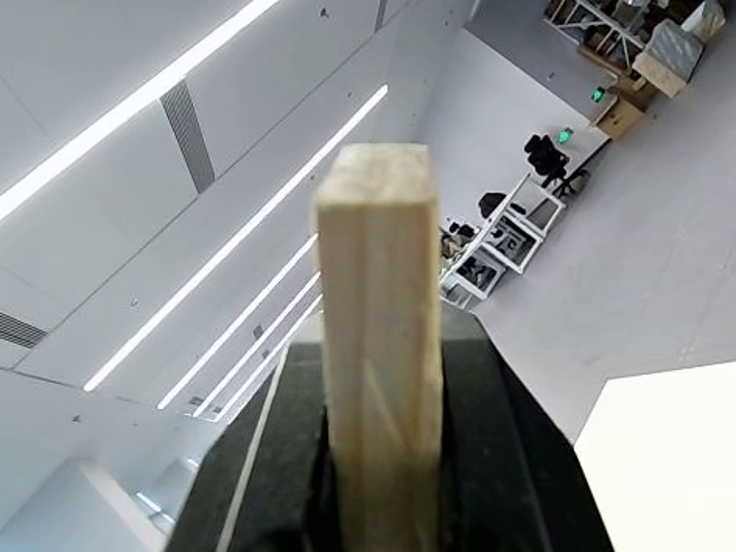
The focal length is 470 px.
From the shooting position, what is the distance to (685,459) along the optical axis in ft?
1.689

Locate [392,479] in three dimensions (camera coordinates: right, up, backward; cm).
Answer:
(0.3, -2.8, -6.3)

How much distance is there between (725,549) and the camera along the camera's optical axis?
40.4cm

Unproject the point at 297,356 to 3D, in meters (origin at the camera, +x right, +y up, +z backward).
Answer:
(-0.011, -0.013, -0.076)

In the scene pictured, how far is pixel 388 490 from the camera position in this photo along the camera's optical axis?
64 millimetres

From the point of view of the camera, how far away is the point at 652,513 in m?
0.504

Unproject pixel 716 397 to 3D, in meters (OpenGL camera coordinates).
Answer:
(0.403, -0.141, -0.535)

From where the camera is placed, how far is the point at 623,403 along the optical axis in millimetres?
689

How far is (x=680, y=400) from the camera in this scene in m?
0.586

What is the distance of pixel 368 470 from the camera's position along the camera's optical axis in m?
0.063

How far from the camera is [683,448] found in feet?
1.731

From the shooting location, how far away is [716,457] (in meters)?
0.481

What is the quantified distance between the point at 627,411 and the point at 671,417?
0.293 ft
